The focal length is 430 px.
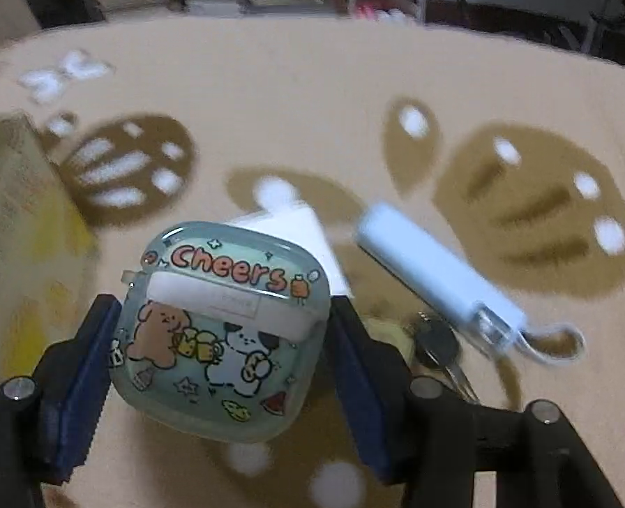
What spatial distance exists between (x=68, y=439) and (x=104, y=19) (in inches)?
48.76

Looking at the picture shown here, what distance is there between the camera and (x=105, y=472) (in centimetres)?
18.3

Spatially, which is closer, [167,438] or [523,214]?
[167,438]

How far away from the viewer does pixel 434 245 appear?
0.766 feet

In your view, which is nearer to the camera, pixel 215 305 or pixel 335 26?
pixel 215 305

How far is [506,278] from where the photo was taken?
24.6 cm

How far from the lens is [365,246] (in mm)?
252

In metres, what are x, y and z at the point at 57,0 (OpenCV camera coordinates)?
(-0.715, -0.730, 0.922)

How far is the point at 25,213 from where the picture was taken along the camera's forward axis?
0.538 ft

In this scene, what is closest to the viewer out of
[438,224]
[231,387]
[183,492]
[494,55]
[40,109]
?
[231,387]

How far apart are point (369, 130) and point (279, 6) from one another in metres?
0.890

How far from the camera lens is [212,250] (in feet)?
0.359

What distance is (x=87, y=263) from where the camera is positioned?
9.40 inches

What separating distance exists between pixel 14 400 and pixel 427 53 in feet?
1.379

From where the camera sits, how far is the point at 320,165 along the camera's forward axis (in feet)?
0.963

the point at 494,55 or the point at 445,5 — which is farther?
the point at 445,5

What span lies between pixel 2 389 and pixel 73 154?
0.282m

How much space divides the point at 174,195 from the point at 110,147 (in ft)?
0.254

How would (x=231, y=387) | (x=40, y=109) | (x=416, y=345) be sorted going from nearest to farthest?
(x=231, y=387) → (x=416, y=345) → (x=40, y=109)

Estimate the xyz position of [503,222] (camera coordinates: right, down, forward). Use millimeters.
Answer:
(129, -17, 267)

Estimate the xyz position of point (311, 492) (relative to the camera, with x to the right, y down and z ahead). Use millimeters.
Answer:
(5, 116, 188)

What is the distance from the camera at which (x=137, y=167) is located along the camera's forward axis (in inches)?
11.32

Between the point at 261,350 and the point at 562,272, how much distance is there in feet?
0.743
